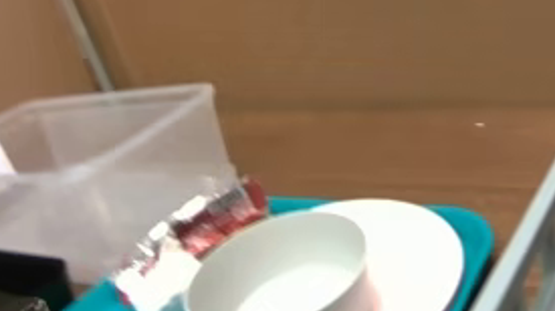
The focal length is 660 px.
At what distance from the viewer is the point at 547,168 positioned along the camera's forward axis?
52.2 centimetres

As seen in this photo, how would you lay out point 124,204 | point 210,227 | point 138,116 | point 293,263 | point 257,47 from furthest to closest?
1. point 257,47
2. point 138,116
3. point 124,204
4. point 210,227
5. point 293,263

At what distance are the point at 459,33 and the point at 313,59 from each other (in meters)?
0.20

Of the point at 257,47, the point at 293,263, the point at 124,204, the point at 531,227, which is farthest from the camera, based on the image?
the point at 257,47

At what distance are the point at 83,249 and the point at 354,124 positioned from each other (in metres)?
0.32

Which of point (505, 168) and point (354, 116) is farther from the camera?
point (354, 116)

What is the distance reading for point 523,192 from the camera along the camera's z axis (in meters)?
0.50

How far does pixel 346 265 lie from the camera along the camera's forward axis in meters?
0.45

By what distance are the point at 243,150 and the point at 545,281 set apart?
1.676 ft

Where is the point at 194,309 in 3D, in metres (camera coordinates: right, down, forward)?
(-0.048, 0.093, 0.418)

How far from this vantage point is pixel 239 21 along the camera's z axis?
0.84 meters

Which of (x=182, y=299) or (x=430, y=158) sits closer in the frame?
(x=182, y=299)

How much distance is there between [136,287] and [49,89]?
66.1cm

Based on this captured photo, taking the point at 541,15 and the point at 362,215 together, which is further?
the point at 541,15

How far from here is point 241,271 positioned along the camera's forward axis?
0.47 metres

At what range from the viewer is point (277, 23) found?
0.80m

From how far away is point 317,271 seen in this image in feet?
1.54

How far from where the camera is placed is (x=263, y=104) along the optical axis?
88.8 cm

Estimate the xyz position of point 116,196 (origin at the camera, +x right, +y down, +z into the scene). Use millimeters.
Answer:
(-129, 32, 566)

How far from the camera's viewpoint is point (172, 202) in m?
0.62

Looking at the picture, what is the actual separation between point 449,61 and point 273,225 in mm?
309

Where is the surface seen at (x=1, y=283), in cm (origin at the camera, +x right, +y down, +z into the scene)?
(-24.0, 11.1, 62.9)

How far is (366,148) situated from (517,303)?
0.41 metres
